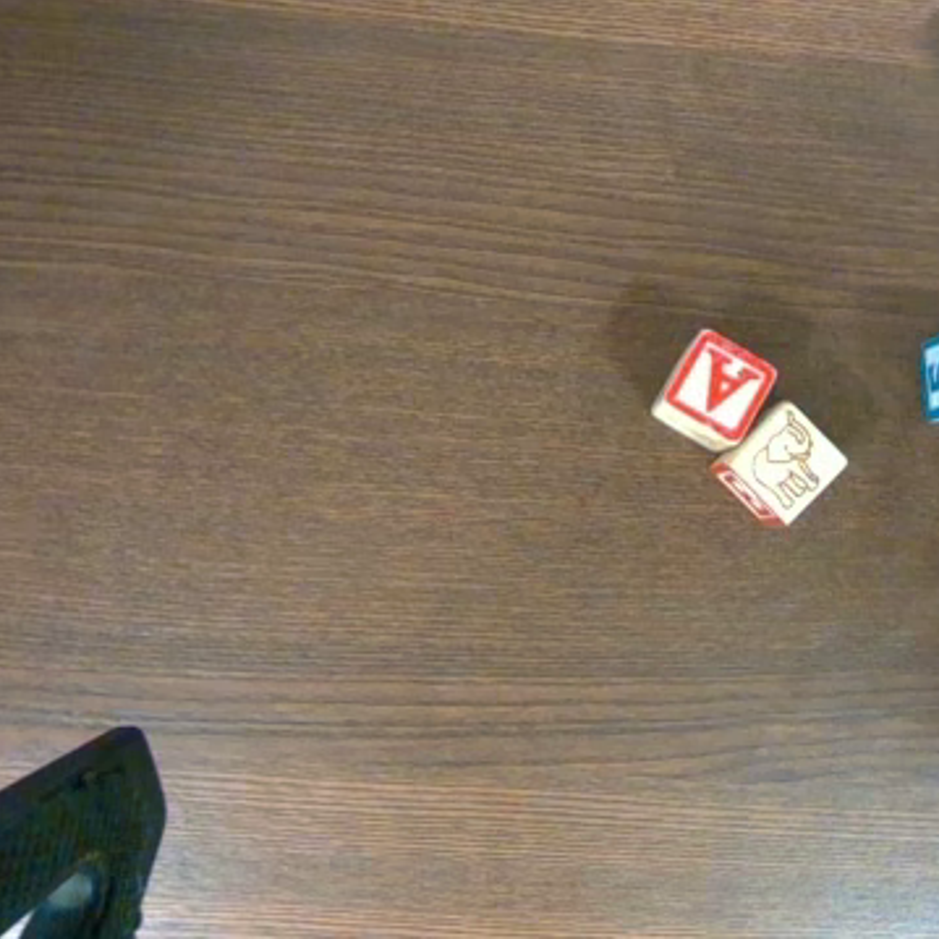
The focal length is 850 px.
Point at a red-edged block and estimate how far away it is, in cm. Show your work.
Pixel: (712, 398)
Edges: (675, 368), (755, 416)
Span in pixels = √((755 − 675)² + (416 − 368)²) = 93 px
Physical span ≈ 3.2 cm
Distance = focal length × physical span ÷ span in pixels = 850 × 3.2 ÷ 93 = 29.2 cm
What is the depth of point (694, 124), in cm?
32.5
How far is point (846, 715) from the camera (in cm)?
31.0
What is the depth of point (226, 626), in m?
0.30
